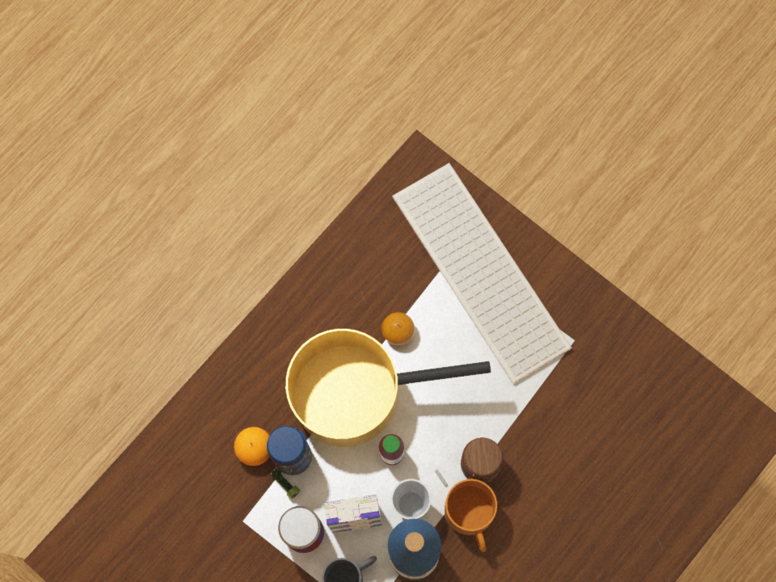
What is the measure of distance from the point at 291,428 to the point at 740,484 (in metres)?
0.828

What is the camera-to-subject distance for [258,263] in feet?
11.306

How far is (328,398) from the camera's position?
243.3 centimetres

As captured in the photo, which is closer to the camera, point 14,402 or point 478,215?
point 478,215

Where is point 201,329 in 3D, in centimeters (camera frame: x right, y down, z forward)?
(-48.6, 10.0, 340.1)

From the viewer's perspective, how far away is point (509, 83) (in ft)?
11.710

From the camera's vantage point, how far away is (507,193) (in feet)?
11.433

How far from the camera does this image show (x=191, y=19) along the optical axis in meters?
3.638

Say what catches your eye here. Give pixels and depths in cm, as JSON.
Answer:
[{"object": "bottle", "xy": [414, 549], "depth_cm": 205.5}, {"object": "keyboard", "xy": [482, 273], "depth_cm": 247.9}]

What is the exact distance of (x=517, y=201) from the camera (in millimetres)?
3478

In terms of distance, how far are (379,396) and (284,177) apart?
1216 millimetres

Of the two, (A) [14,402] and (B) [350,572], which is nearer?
(B) [350,572]

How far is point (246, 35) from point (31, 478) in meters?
1.330

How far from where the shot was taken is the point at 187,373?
3.370 meters

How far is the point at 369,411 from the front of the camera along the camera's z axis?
95.49 inches

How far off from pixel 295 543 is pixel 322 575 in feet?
0.251

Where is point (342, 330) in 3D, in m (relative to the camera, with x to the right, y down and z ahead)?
(-0.082, 0.071, 2.354)

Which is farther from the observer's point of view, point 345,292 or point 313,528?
point 345,292
